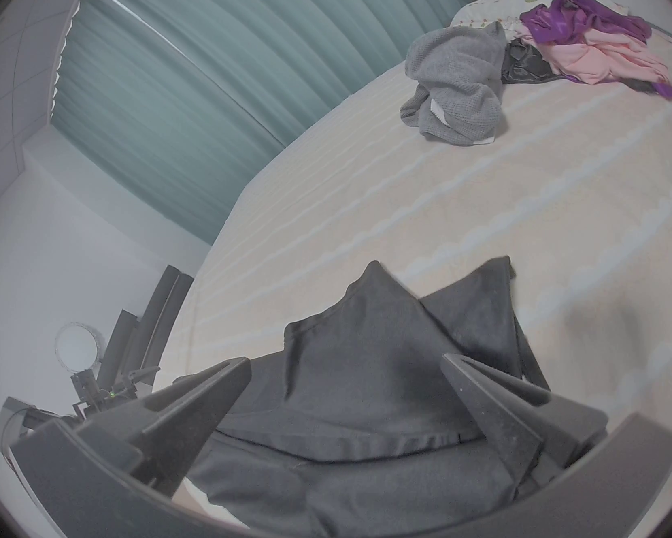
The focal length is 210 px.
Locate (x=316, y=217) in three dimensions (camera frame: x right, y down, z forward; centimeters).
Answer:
(-3.4, -9.0, 36.2)

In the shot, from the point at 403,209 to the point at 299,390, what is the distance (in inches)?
8.99

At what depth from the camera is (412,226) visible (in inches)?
8.33

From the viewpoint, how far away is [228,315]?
0.406 meters

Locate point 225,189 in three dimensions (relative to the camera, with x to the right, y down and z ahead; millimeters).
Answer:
(-995, -701, 1674)

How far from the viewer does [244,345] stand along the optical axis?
0.312 meters

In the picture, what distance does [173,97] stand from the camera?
0.986m

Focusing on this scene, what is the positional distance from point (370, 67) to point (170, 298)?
8.499 ft

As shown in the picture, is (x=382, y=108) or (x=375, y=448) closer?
(x=375, y=448)

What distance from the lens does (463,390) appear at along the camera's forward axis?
0.071 metres

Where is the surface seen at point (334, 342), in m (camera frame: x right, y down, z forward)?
(-0.002, 0.072, 0.199)

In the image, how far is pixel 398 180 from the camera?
26.4 cm

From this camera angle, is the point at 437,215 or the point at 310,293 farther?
the point at 310,293

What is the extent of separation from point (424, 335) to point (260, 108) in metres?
1.605

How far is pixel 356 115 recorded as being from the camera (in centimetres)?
56.7

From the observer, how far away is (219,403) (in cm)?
6.6

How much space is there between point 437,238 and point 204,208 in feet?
7.442

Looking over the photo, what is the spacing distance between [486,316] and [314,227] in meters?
0.284

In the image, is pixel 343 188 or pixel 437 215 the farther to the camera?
pixel 343 188

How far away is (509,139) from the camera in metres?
0.171

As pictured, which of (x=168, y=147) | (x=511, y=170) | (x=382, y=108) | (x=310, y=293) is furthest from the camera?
(x=168, y=147)

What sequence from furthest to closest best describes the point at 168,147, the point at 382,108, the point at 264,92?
the point at 168,147 > the point at 264,92 > the point at 382,108

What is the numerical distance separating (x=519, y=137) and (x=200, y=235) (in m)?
2.700
